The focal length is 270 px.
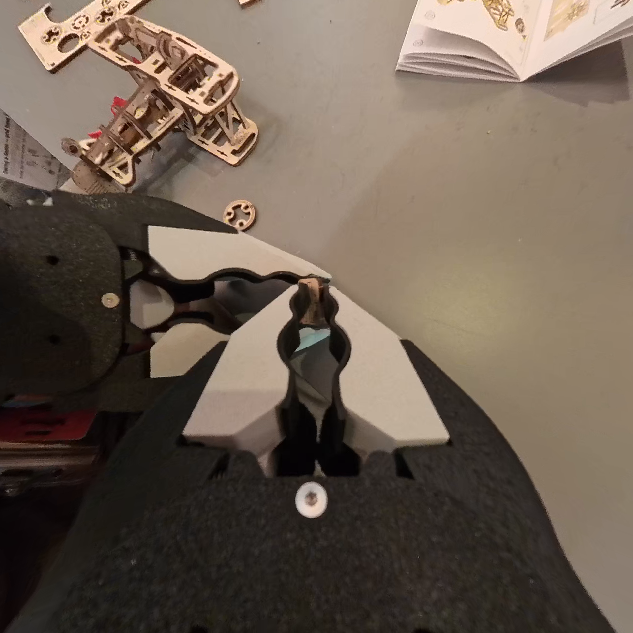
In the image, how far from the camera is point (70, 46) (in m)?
0.274

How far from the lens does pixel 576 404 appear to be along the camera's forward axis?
0.147 m

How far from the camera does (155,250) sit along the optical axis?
0.394 ft

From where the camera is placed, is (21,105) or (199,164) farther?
(21,105)

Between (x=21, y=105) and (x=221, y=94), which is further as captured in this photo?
(x=21, y=105)

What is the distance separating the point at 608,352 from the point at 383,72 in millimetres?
250

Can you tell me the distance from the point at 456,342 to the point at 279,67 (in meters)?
0.267

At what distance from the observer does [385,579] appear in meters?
0.041

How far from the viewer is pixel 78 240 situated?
0.345 ft

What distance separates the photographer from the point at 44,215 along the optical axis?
10.1 centimetres

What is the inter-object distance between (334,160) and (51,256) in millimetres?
180

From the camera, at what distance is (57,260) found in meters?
0.105

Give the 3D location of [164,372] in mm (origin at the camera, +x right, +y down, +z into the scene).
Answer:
(-69, 26, 121)

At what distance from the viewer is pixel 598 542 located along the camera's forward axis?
132mm

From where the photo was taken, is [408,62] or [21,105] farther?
[21,105]

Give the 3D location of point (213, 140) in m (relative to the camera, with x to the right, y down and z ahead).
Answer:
(-0.084, -0.145, 0.218)

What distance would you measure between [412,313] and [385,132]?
141 millimetres

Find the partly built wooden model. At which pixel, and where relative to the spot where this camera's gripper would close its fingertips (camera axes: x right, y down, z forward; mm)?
[164,103], offset (-111, -142, 43)

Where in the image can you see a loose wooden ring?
(239,214)
